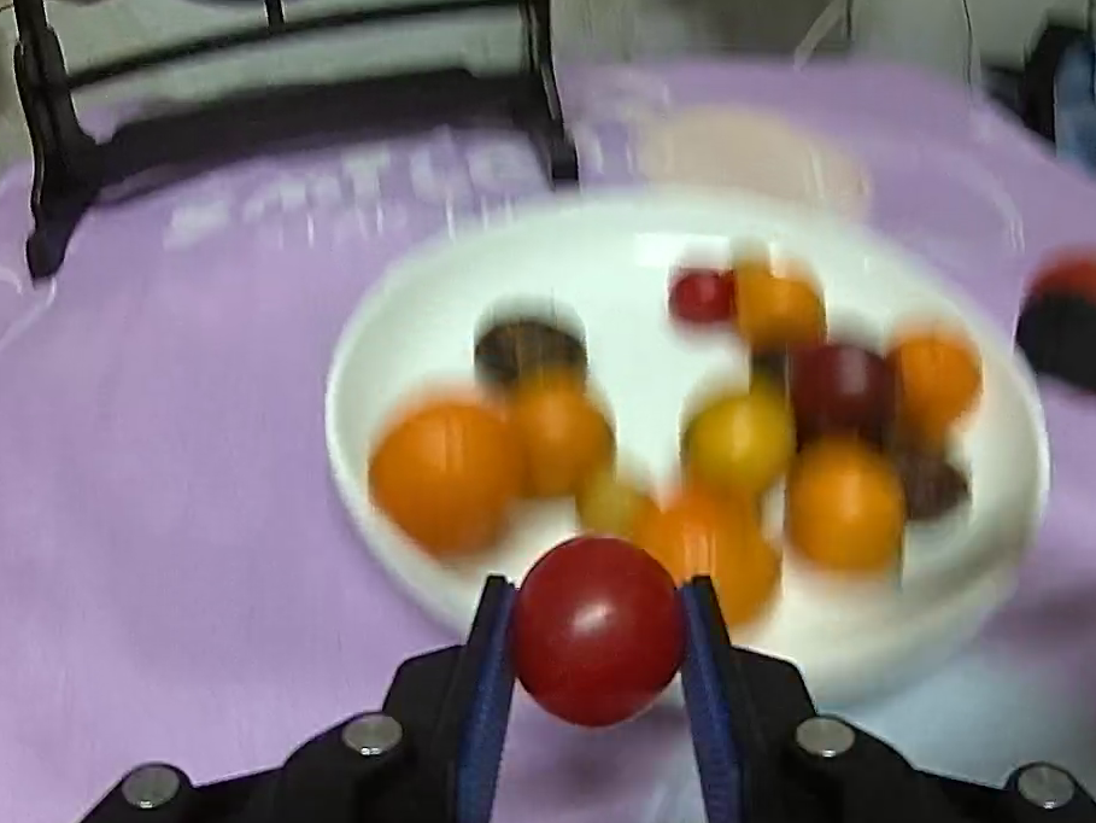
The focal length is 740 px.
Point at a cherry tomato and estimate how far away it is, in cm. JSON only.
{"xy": [597, 612], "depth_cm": 10.6}
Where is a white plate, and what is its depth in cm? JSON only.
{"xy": [597, 258], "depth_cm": 33.9}
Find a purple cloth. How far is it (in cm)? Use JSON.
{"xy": [62, 547], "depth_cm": 21.2}
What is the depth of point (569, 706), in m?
0.104
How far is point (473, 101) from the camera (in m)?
0.456
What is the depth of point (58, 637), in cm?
18.5
